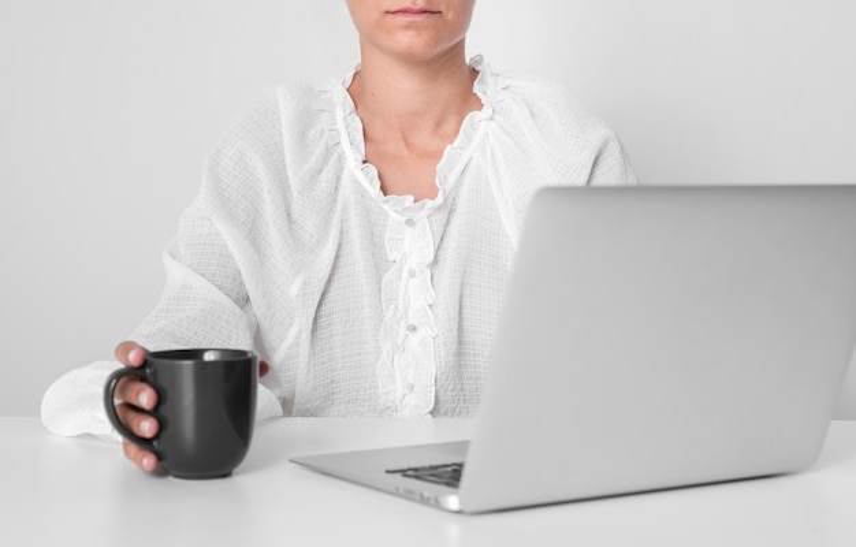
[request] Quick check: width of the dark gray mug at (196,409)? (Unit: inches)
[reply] 4.2 inches
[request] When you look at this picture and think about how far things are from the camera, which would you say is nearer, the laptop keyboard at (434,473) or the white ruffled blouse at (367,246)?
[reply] the laptop keyboard
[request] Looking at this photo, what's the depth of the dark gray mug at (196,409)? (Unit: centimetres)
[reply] 137.8 centimetres
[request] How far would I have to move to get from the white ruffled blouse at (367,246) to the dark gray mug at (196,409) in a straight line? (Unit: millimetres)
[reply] 676 millimetres
